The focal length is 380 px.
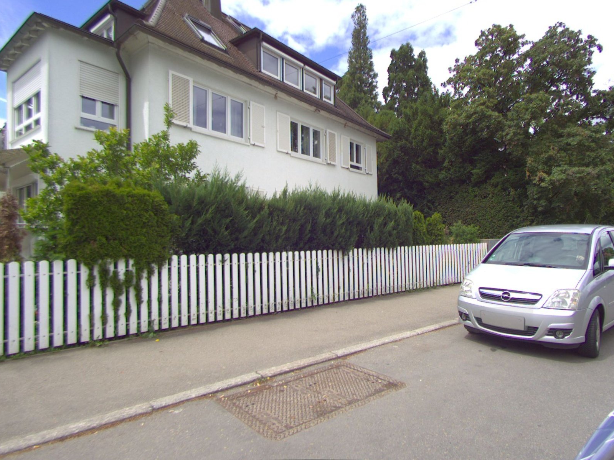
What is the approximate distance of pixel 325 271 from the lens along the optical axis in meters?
7.46

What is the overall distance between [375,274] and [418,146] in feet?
47.4

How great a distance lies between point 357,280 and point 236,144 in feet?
22.5

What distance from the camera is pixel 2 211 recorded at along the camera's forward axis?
14.8 ft

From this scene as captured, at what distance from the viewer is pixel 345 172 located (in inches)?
694

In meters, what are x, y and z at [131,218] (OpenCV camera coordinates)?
(-2.36, -0.16, 5.21)

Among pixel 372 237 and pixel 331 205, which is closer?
pixel 331 205

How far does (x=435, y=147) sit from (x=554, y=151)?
19.3 feet

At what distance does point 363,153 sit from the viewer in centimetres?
1906

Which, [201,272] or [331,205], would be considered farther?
[331,205]

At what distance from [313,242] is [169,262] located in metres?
2.74

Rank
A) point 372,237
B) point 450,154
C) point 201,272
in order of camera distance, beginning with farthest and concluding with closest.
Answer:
1. point 450,154
2. point 372,237
3. point 201,272

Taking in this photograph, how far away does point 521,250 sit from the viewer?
21.7 feet

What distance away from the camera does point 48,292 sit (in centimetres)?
490

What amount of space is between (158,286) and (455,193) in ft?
57.9

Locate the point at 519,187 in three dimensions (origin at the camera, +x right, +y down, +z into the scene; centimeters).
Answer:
(1045, -202, 1847)

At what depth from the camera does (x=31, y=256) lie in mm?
4797

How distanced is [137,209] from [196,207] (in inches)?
34.3

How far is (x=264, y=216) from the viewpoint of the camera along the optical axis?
6.58 meters

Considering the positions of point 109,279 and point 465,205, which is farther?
point 465,205

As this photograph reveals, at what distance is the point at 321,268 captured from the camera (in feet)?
24.2

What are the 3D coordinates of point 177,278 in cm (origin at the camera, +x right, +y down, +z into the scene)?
(-188, 68, 562)

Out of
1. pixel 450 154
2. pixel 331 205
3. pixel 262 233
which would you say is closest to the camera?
pixel 262 233
